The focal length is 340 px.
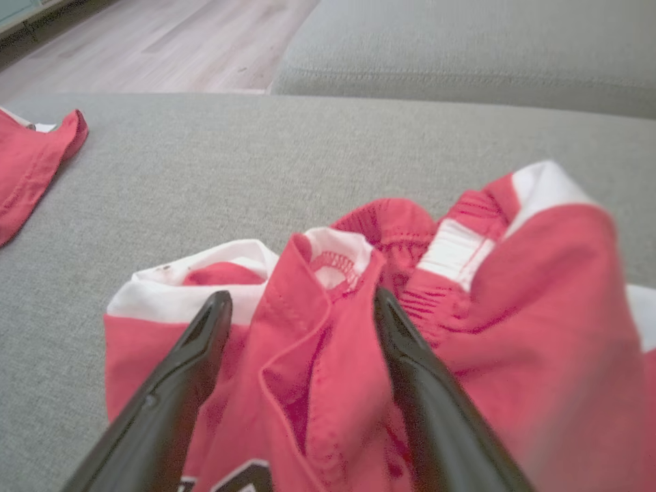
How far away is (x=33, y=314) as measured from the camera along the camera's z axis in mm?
161

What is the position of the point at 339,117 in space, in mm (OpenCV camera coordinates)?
(8, -100, 277)

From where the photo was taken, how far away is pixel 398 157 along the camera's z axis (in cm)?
23.1

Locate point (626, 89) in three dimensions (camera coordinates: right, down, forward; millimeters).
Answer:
(311, -162, 381)

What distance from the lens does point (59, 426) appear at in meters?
0.126

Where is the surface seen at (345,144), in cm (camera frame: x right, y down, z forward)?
(1.2, -7.1, 24.6)

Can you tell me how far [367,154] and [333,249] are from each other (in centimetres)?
12.1

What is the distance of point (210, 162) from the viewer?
0.785ft

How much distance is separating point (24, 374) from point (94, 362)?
3.7 centimetres

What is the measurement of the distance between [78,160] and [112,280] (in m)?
0.145

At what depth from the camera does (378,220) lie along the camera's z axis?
155mm

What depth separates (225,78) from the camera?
1.231 metres

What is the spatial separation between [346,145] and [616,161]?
0.165 m

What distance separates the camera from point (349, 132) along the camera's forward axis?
259 mm

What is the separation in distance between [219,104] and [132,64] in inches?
57.92

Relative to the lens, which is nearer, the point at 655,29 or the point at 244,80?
the point at 655,29

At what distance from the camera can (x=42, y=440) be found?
12.3 cm

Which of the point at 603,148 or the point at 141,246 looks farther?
the point at 603,148

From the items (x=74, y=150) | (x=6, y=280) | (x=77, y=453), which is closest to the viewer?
(x=77, y=453)

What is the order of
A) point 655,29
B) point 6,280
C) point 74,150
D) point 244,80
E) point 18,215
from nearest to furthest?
point 6,280 → point 18,215 → point 74,150 → point 655,29 → point 244,80

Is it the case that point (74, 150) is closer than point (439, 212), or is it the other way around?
point (439, 212)

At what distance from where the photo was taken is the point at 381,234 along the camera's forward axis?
0.498 ft

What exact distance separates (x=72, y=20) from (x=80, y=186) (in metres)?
2.605
